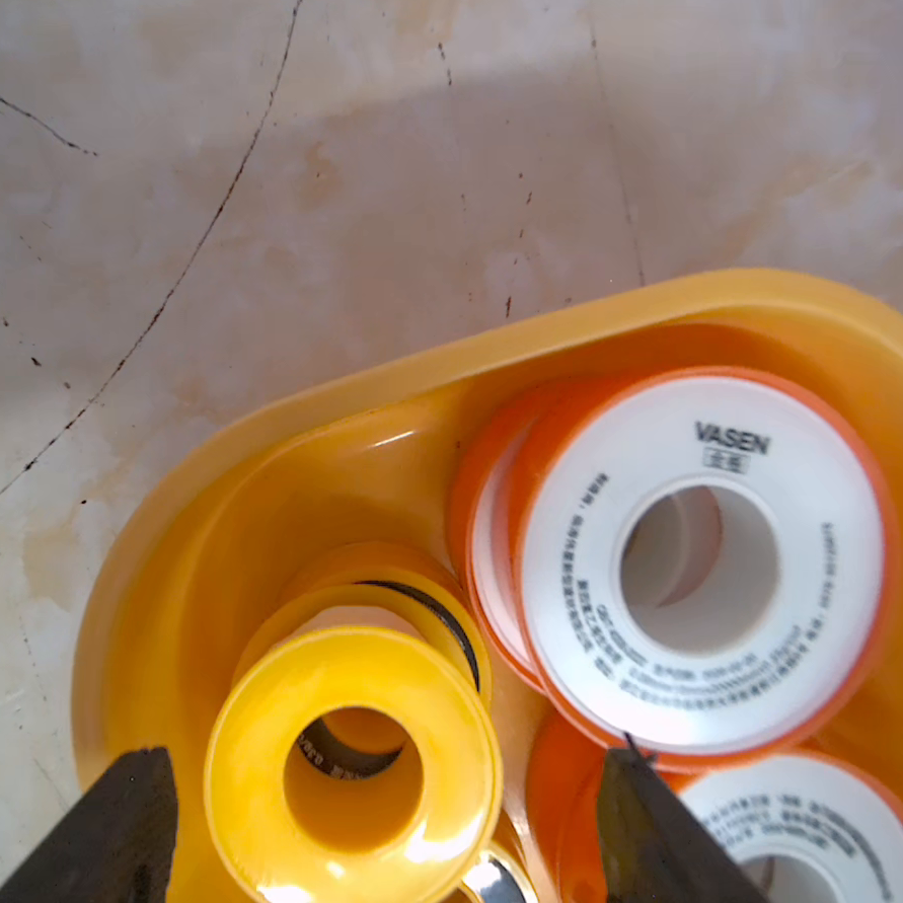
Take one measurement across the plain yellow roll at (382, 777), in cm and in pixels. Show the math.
Real span ≈ 5.6 cm
Edges: (205, 777), (501, 777)
Span in pixels = 501 - 205 = 296 px
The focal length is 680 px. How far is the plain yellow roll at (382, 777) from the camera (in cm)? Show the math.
Distance = focal length × real span / span in pixels = 680 × 5.6 / 296 = 12.9 cm
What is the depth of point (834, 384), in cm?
13.4
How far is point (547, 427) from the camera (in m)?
0.136
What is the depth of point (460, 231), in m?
0.167
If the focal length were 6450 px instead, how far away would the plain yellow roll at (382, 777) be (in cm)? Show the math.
Distance = focal length × real span / span in pixels = 6450 × 5.6 / 296 = 122.0 cm
